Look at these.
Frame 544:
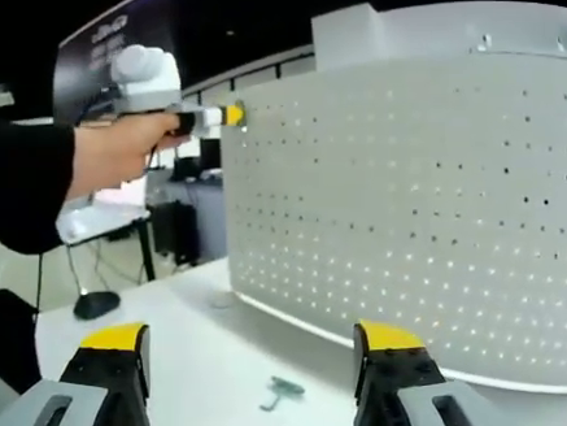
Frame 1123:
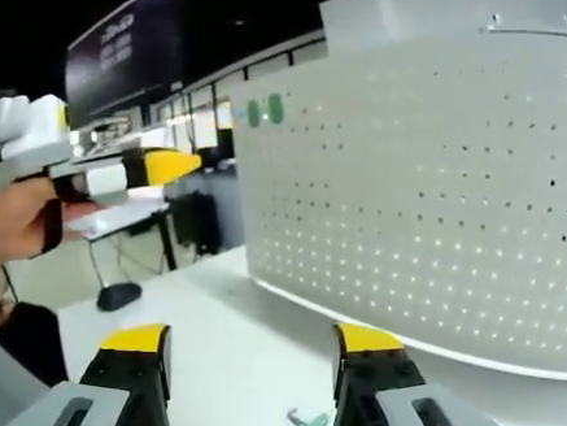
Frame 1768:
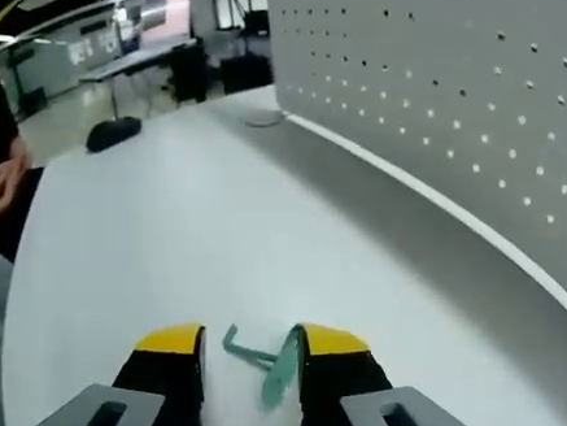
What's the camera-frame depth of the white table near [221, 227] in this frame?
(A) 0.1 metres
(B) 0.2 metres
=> B
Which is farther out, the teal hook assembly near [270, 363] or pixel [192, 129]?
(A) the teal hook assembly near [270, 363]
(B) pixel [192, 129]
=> B
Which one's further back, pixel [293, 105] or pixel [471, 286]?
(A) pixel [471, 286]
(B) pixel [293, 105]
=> B
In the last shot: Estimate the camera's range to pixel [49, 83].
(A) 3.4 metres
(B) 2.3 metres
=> A
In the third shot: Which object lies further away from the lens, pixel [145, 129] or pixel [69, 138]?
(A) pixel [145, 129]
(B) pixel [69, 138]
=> B
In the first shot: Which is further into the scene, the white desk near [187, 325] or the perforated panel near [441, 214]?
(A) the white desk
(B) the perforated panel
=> A
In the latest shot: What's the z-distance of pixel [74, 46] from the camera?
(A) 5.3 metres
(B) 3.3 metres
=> B
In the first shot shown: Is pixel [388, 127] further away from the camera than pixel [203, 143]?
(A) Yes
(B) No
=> B
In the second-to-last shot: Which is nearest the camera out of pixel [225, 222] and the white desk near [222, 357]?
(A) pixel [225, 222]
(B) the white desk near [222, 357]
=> B
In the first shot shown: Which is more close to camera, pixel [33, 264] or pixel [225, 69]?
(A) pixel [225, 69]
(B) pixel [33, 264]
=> B
